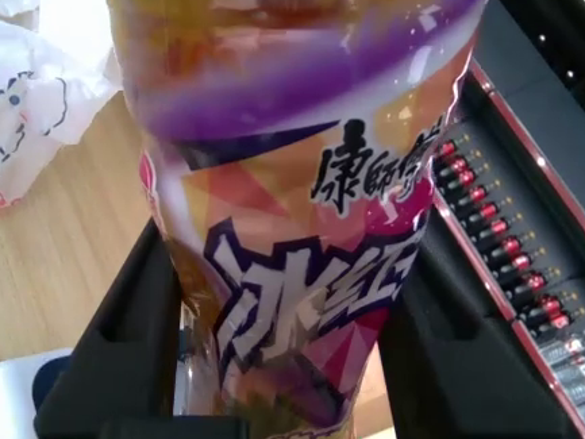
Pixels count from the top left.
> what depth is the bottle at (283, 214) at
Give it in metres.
0.07 m
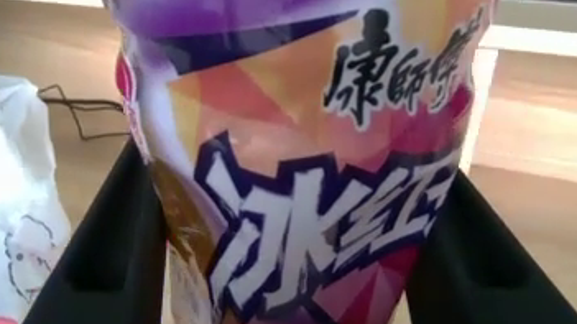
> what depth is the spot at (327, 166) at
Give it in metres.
0.07 m
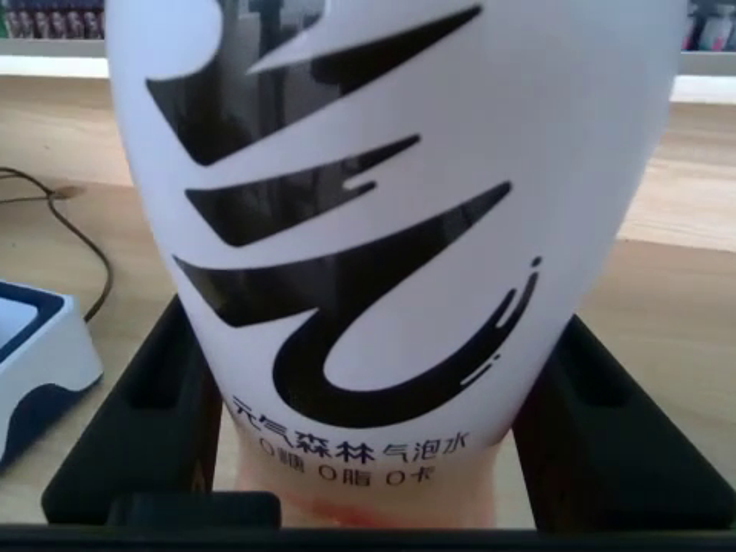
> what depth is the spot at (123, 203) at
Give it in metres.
0.55 m
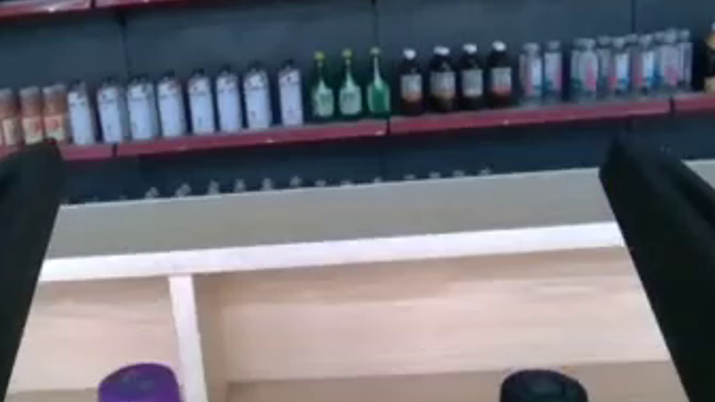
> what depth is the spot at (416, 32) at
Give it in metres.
1.97 m
